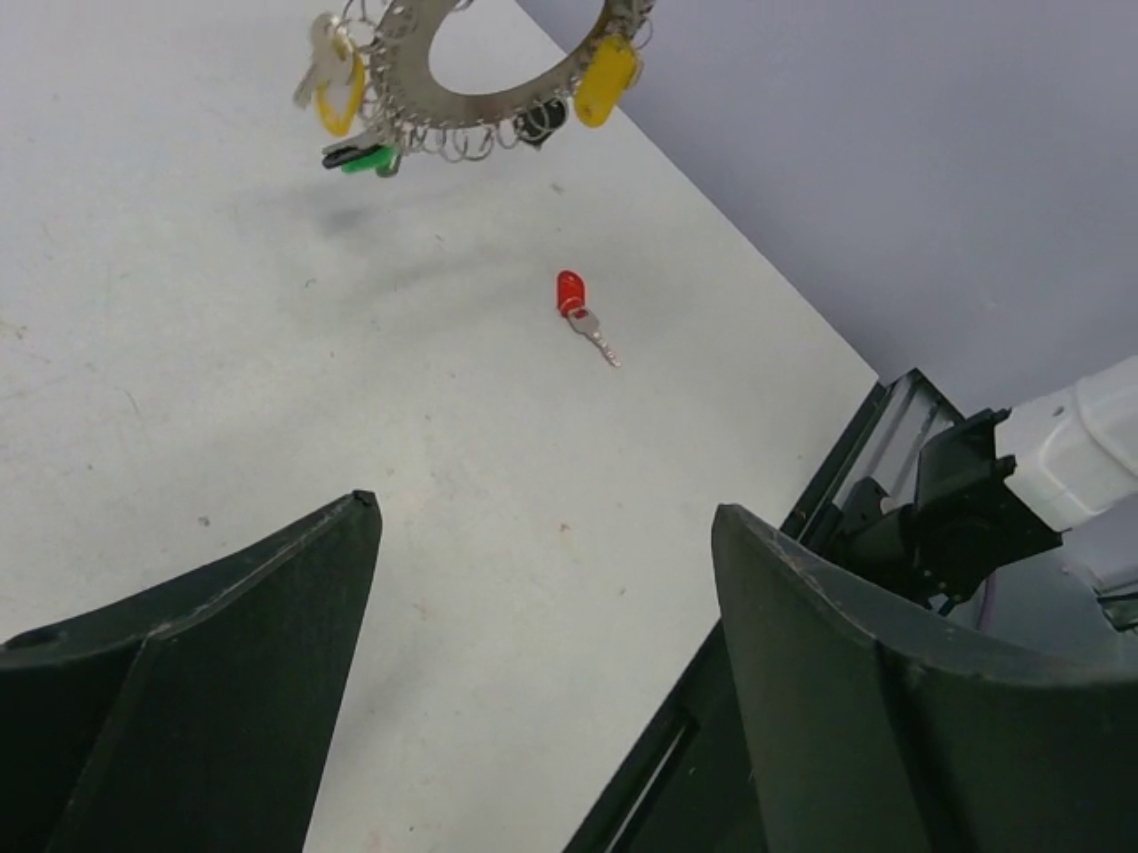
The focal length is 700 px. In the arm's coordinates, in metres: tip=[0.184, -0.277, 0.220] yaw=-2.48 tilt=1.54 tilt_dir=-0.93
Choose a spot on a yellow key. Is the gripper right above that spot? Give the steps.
Yellow key: at (614, 70)
Going straight down, the gripper lands at: (318, 733)
Gap right in the image ≈ 0.031 m
Gap up in the image ≈ 0.241 m
Image right, in the arm's axes = (cos(yaw), sin(yaw)) = (cos(-2.48), sin(-2.48)) = (-0.789, -0.614)
Image up, in the arm's axes = (-sin(yaw), cos(yaw)) = (0.614, -0.789)
Move = gap right · image right + gap up · image up = 0.031 · (-0.789, -0.614) + 0.241 · (0.614, -0.789) = (0.124, -0.209) m
Goal = tip + move = (0.184, -0.277) + (0.124, -0.209) = (0.308, -0.486) m
Distance to move = √(0.124² + (-0.209)²) = 0.243 m
Lined up (within 0.02 m)? 0.243 ≥ 0.02, so no
